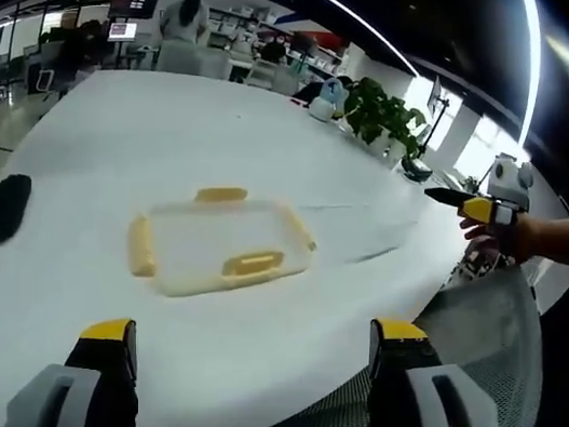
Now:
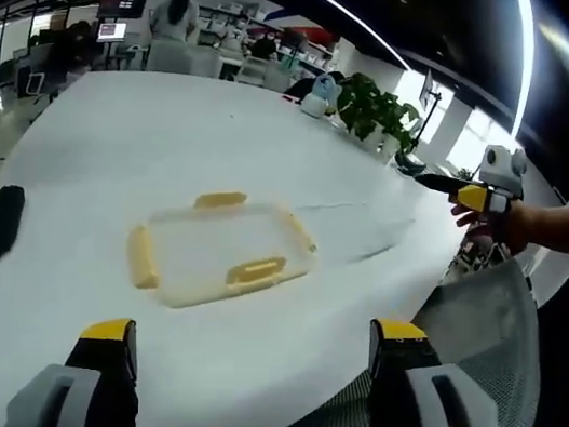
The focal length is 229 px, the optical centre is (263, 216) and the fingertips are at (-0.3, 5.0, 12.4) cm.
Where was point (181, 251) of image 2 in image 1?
[180, 243]
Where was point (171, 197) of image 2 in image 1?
[172, 191]
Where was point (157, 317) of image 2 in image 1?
[153, 306]
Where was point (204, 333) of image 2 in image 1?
[198, 323]
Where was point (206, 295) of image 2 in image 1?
[202, 286]
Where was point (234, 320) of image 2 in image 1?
[229, 312]
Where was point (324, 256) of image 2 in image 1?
[324, 255]
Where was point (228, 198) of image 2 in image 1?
[228, 193]
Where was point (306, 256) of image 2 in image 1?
[305, 254]
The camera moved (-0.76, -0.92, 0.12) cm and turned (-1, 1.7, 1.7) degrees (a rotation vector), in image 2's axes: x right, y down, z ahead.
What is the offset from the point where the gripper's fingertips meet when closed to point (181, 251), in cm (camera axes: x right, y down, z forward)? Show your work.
Match in image 1: (180, 243)
Lens distortion: small
Corrected for the turn = (180, 243) rotated by (1, -1.7, -1.7) degrees = (173, 242)
Shift in y = 242 - 251 = -9 px, too small to triangulate
Depth: about 21.1 cm
Right of the camera: about -8.0 cm
Down from the camera: about 3.4 cm
From the fingertips = (right, down, depth) - fingertips = (-8.0, 3.4, 21.1) - (-0.3, 5.0, 12.4) = (-7.7, -1.6, 8.7) cm
Between the fingers? no
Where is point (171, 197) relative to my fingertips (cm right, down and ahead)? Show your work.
Match in image 1: (172, 191)
Lens distortion: small
Corrected for the turn = (172, 191) rotated by (1, -1.7, -1.7) degrees = (163, 189)
Shift in x = 163 - 171 = -8 px, too small to triangulate
Depth: about 26.2 cm
Right of the camera: about -11.3 cm
Down from the camera: about -2.4 cm
From the fingertips = (right, down, depth) - fingertips = (-11.3, -2.4, 26.2) - (-0.3, 5.0, 12.4) = (-11.0, -7.4, 13.8) cm
Between the fingers? no
